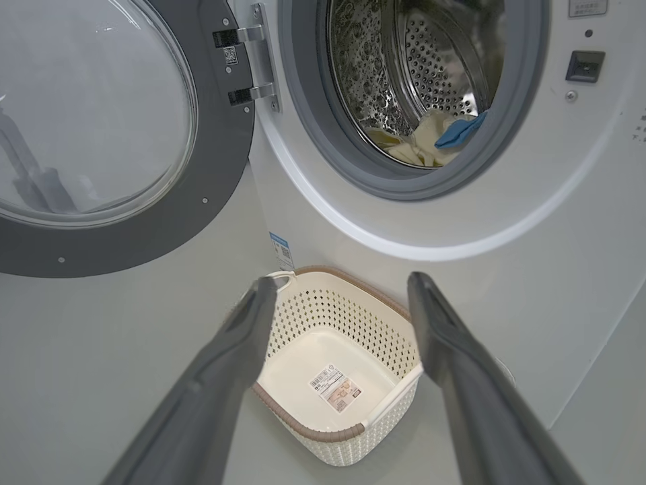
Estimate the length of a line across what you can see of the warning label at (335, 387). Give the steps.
Physical span ≈ 7.7 cm
Endpoints: (320, 372), (350, 402)
Span in pixels = √((350 - 320)² + (402 - 372)²) = 42 px
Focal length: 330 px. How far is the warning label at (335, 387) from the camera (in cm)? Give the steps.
Depth = focal length × physical span / span in pixels = 330 × 7.7 / 42 = 60.5 cm
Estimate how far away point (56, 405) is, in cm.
61.5
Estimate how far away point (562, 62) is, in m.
0.256
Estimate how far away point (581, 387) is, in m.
0.551
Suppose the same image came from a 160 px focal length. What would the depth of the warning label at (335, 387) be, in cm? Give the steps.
Depth = focal length × physical span / span in pixels = 160 × 7.7 / 42 = 29.3 cm
